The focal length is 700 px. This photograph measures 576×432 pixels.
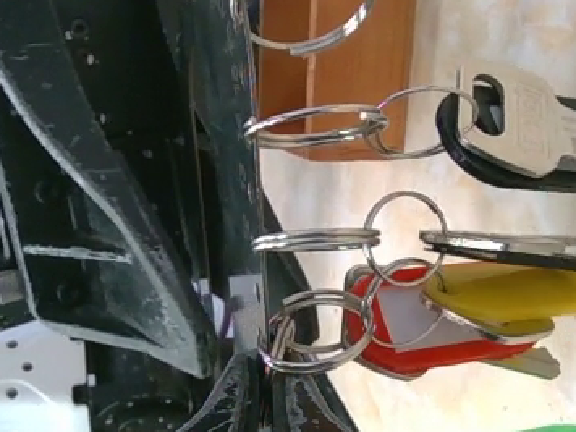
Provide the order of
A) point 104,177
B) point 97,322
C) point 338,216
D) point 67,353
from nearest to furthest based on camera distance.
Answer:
1. point 104,177
2. point 97,322
3. point 338,216
4. point 67,353

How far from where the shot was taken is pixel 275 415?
0.10 metres

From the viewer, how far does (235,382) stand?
118 millimetres

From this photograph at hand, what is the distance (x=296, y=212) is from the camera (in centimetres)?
50.8

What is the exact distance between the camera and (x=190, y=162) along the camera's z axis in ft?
0.65

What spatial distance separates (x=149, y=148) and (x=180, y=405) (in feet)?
0.99

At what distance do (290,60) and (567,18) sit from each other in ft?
0.63

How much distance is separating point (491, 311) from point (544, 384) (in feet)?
0.42

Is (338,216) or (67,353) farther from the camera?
(67,353)

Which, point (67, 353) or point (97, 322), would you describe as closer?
point (97, 322)

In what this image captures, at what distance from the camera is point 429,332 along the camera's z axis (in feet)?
0.46

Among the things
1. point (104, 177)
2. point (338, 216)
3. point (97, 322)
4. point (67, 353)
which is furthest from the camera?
point (67, 353)

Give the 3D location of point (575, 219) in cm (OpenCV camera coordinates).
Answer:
(9.4, 0.1, 22.8)

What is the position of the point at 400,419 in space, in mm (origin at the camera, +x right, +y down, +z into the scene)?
(58, 106, 355)

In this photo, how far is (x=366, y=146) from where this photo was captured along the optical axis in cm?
34.6

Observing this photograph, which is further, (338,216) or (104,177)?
(338,216)

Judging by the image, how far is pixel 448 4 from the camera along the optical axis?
0.987 feet

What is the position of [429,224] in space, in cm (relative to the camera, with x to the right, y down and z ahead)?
(6.5, 0.4, 32.1)

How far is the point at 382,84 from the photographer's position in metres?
0.33

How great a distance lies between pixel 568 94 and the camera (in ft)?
0.76

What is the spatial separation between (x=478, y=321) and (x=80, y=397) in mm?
373
